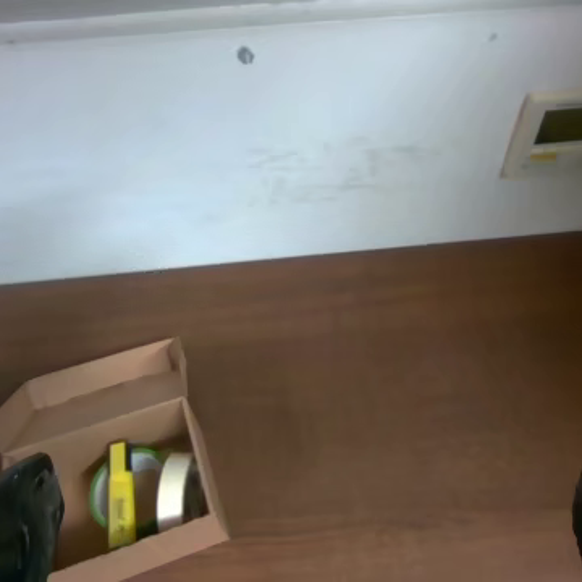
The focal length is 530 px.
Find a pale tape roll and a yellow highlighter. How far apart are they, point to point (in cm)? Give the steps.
Pale tape roll: at (181, 495), depth: about 52.3 cm
Yellow highlighter: at (120, 471), depth: about 55.6 cm
Gap in the image plane: about 7.5 cm
Depth gap = 55.6 - 52.3 = 3.3 cm
Distance = sqrt(gap in the image plane^2 + depth gap^2) = sqrt(7.5^2 + 3.3^2) = 8.2 cm
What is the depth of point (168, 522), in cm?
52.0
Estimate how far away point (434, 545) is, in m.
0.570
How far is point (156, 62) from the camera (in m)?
0.568
